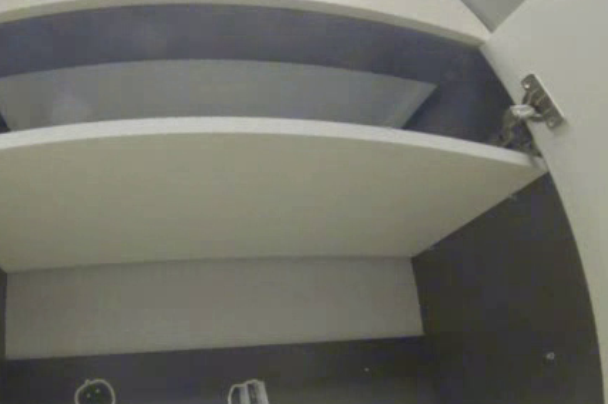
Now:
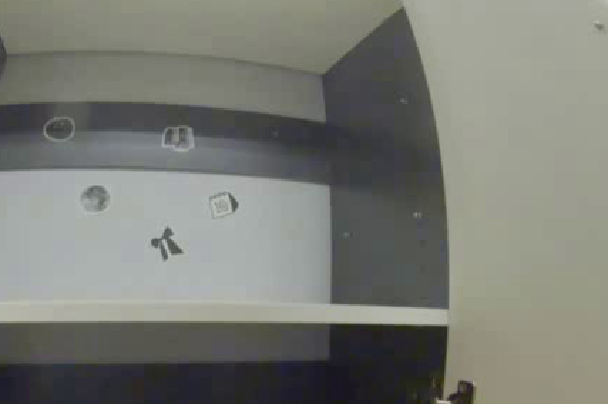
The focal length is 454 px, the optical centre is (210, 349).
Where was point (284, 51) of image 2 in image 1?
[364, 248]
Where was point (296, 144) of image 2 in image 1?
[393, 378]
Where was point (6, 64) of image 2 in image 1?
[7, 288]
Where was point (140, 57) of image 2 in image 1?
[179, 276]
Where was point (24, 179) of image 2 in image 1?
out of view
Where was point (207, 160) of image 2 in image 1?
out of view
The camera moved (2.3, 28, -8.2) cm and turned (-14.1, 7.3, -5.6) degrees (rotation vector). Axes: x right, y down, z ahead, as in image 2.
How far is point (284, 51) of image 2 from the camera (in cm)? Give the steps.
In image 1: (364, 248)
Lens distortion: too large to triangulate
Depth ~ 55.0 cm
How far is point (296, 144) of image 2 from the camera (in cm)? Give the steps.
In image 1: (393, 378)
Lens distortion: too large to triangulate
Depth ~ 62.1 cm
